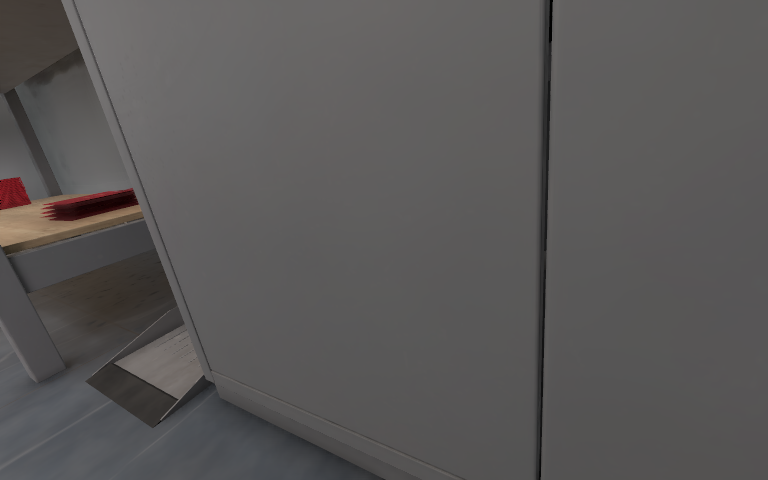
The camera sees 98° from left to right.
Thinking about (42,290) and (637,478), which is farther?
(42,290)

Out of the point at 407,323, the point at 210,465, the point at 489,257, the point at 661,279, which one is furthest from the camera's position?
the point at 210,465

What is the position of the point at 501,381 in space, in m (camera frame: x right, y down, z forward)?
(0.081, 0.097, 0.230)

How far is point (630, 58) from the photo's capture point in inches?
5.53

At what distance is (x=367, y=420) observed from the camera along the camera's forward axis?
0.325 metres

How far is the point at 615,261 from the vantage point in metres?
0.170

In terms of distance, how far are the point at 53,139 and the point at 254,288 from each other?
197.0 centimetres

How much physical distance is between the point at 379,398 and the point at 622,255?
229mm

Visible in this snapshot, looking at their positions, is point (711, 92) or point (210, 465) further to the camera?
point (210, 465)

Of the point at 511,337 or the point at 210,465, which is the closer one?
the point at 511,337

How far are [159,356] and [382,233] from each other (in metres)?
0.622

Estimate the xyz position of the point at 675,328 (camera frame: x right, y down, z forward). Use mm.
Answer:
(145, 44, 167)

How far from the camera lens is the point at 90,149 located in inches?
56.30

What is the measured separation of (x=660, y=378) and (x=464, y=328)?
4.18 inches

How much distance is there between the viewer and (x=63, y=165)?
1.638 meters

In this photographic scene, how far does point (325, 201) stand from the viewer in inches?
10.00

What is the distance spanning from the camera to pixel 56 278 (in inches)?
24.82

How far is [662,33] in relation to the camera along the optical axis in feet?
0.437

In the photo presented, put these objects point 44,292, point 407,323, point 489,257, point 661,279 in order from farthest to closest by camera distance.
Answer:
point 44,292, point 407,323, point 489,257, point 661,279

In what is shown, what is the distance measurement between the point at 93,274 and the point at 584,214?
1.517m

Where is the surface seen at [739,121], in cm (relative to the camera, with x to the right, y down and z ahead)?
(13.9, -4.6, 13.1)

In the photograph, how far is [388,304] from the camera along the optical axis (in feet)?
0.848

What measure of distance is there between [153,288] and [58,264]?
363 millimetres
